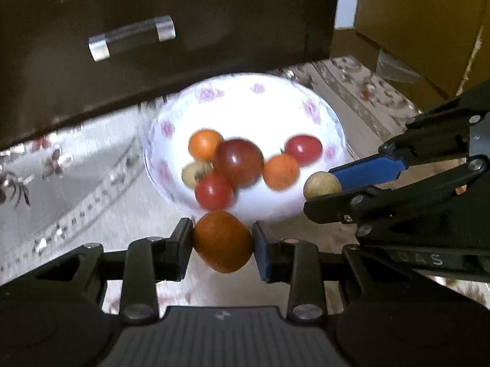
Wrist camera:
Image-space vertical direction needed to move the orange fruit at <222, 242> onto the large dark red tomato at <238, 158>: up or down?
up

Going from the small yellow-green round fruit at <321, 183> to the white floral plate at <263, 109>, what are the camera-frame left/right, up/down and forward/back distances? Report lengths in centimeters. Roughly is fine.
2 to the left, 7 up, 13 forward

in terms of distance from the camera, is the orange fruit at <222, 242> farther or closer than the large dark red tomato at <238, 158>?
closer

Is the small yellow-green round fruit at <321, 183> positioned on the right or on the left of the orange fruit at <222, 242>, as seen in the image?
right

